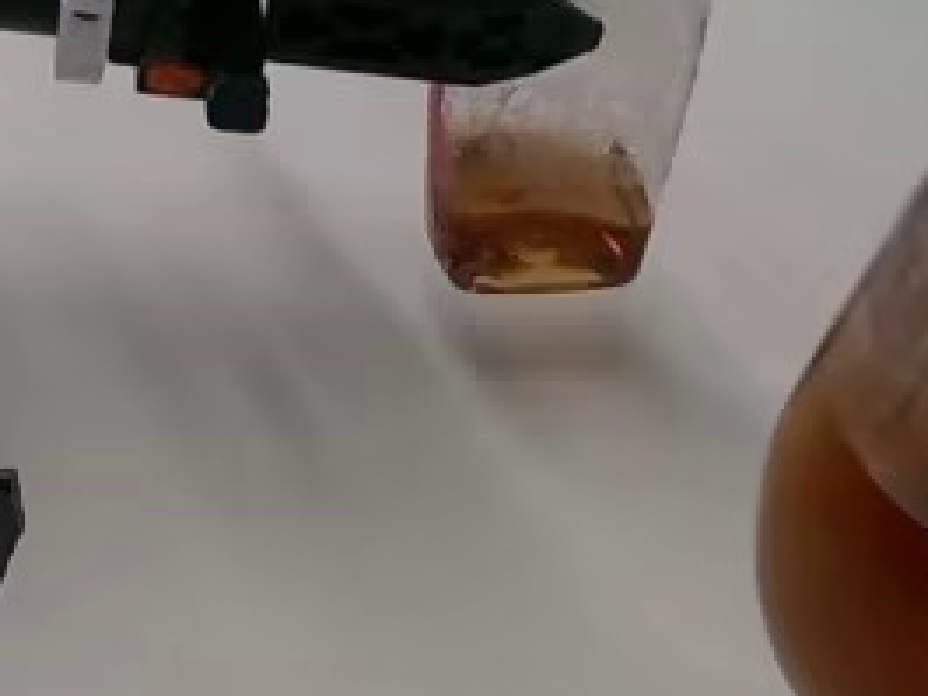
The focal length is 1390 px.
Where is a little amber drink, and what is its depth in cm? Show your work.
Location: (537, 218)
Edge pixels: (432, 213), (653, 213)
Size in pixels = 653 - 432 = 221 px
Real size ≈ 6.2 cm
Depth = focal length × real size / size in pixels = 1390 × 6.2 / 221 = 39.0 cm
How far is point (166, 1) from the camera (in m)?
0.302
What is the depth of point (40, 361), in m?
0.359
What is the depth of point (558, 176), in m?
0.373
